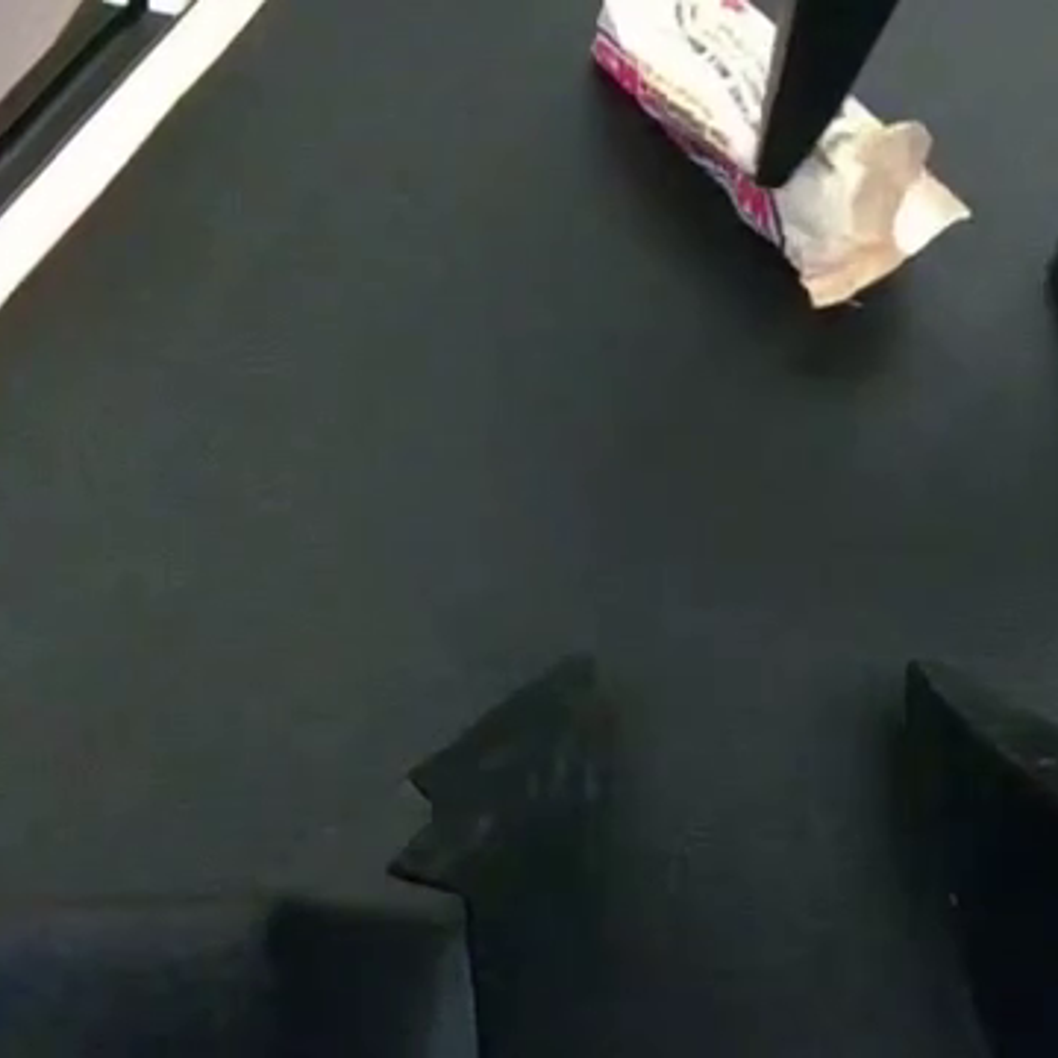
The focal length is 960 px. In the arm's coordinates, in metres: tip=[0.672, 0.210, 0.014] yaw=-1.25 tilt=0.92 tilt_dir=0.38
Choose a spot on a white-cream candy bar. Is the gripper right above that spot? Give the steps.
White-cream candy bar: pixel (859, 210)
Spot straight below the gripper: (766, 698)
Gap right in the image ≈ 0.015 m
Gap up in the image ≈ 0.062 m
Image right, in the arm's axes = (cos(yaw), sin(yaw)) = (cos(-1.25), sin(-1.25)) = (0.315, -0.949)
Image up, in the arm's axes = (-sin(yaw), cos(yaw)) = (0.949, 0.315)
Move = gap right × image right + gap up × image up = 0.015 × (0.315, -0.949) + 0.062 × (0.949, 0.315) = (0.064, 0.005) m
Target = tip + move = (0.672, 0.210) + (0.064, 0.005) = (0.736, 0.215) m
Length of the move = √(0.064² + 0.005²) = 0.064 m
Lined up (within 0.02 m)? 0.064 ≥ 0.02, so no
